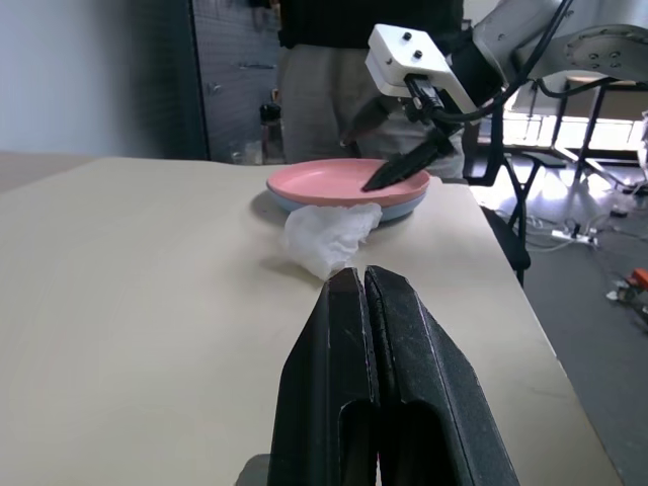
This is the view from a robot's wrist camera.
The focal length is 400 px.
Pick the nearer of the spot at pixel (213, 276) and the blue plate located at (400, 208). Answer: The spot at pixel (213, 276).
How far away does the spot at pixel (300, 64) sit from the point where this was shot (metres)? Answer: 0.784 m.
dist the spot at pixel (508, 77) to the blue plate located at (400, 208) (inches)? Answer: 6.2 in.
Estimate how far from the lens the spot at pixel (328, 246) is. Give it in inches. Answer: 12.4 in.
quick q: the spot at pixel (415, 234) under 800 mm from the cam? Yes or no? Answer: Yes.
